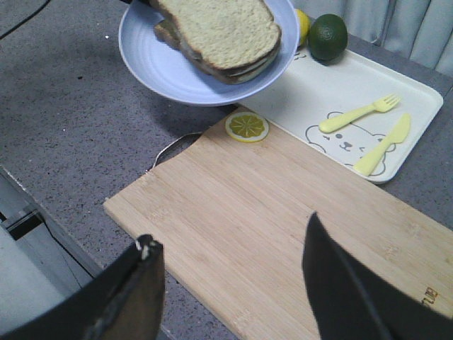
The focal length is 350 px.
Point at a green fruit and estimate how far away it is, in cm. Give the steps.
Position in the image: (328, 35)
Edges: (328, 14), (328, 59)
Size in pixels = 59 - 14 = 45 px
Real size ≈ 7.5 cm
Depth = focal length × real size / size in pixels = 350 × 7.5 / 45 = 58.3 cm
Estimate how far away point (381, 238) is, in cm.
37.3
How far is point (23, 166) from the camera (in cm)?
41.6
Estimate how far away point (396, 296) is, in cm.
7.4
